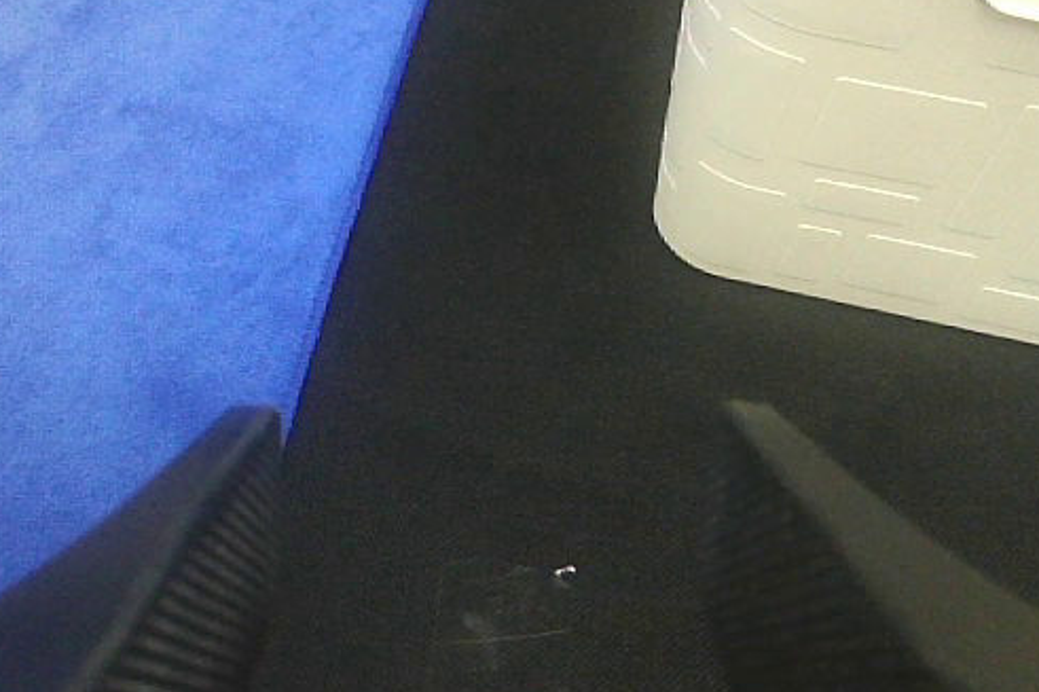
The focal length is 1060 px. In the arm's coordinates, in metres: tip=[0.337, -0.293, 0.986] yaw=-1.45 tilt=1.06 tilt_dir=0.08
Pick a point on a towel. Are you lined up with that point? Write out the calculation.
Towel: at (89, 94)
Spot straight below the gripper: below the image
Gap right in the image ≈ -0.157 m
Gap up in the image ≈ 0.296 m
Image right, in the arm's axes = (cos(yaw), sin(yaw)) = (cos(-1.45), sin(-1.45)) = (0.121, -0.993)
Image up, in the arm's axes = (-sin(yaw), cos(yaw)) = (0.993, 0.121)
Move = gap right × image right + gap up × image up = -0.157 × (0.121, -0.993) + 0.296 × (0.993, 0.121) = (0.275, 0.192) m
New position = tip + move = (0.337, -0.293) + (0.275, 0.192) = (0.612, -0.101) m
Distance to move = √(0.275² + 0.192²) = 0.335 m
Lined up (within 0.02 m)? 0.335 ≥ 0.02, so no
